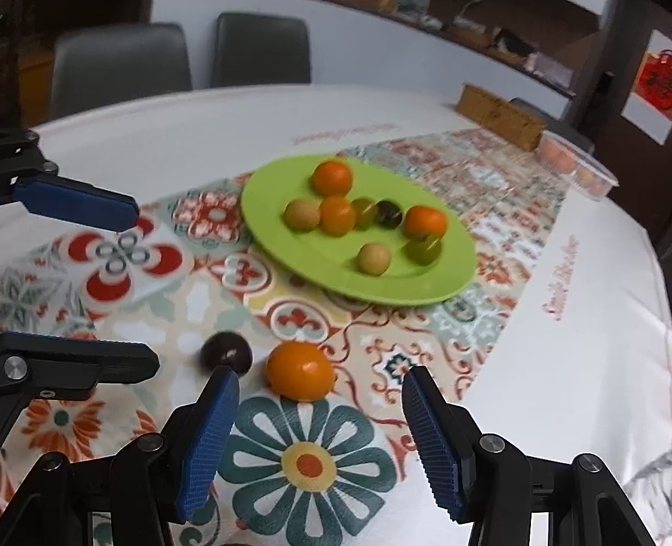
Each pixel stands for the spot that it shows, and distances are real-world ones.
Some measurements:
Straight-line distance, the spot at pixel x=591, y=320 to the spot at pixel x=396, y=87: 6.0 feet.
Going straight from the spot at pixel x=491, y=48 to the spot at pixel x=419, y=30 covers 1.4 feet.
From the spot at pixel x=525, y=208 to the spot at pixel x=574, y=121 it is 5.8 feet.
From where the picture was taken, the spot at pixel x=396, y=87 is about 5.9 feet away.
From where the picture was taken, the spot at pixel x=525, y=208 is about 1.7 feet away.
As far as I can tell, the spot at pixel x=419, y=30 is 5.3 feet from the camera.
